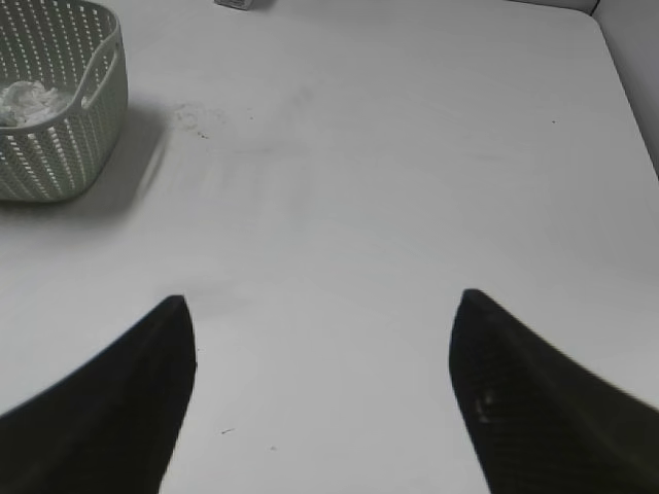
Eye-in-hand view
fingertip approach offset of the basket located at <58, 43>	0.35m
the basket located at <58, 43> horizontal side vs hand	left
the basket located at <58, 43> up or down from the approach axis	up
